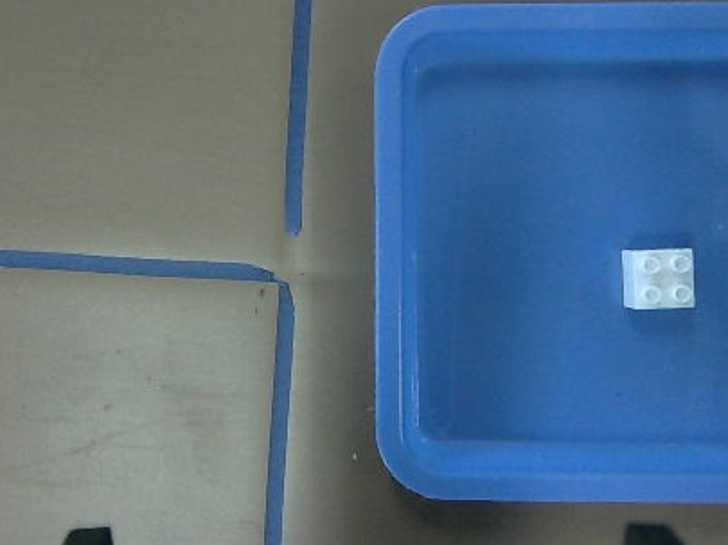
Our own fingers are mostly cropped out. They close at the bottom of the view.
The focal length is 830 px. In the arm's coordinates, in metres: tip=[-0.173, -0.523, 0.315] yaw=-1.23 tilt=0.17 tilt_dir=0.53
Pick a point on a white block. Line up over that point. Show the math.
White block: pixel (656, 276)
Spot straight below the gripper: (353, 362)
Gap right in the image ≈ 0.165 m
Gap up in the image ≈ 0.047 m
Image right, in the arm's axes = (cos(yaw), sin(yaw)) = (cos(-1.23), sin(-1.23)) = (0.334, -0.942)
Image up, in the arm's axes = (-sin(yaw), cos(yaw)) = (0.942, 0.334)
Move = gap right × image right + gap up × image up = 0.165 × (0.334, -0.942) + 0.047 × (0.942, 0.334) = (0.099, -0.140) m
Goal = tip + move = (-0.173, -0.523) + (0.099, -0.140) = (-0.074, -0.663) m
Length of the move = √(0.099² + (-0.140)²) = 0.171 m
Lined up before the move (within 0.02 m)? 0.171 ≥ 0.02, so no
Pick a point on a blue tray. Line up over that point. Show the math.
Blue tray: pixel (552, 137)
Spot straight below the gripper: (353, 362)
Gap right in the image ≈ 0.116 m
Gap up in the image ≈ 0.127 m
Image right, in the arm's axes = (cos(yaw), sin(yaw)) = (cos(-1.23), sin(-1.23)) = (0.334, -0.942)
Image up, in the arm's axes = (-sin(yaw), cos(yaw)) = (0.942, 0.334)
Move = gap right × image right + gap up × image up = 0.116 × (0.334, -0.942) + 0.127 × (0.942, 0.334) = (0.158, -0.067) m
Goal = tip + move = (-0.173, -0.523) + (0.158, -0.067) = (-0.015, -0.590) m
Length of the move = √(0.158² + (-0.067)²) = 0.172 m
Lined up before the move (within 0.02 m)? 0.172 ≥ 0.02, so no
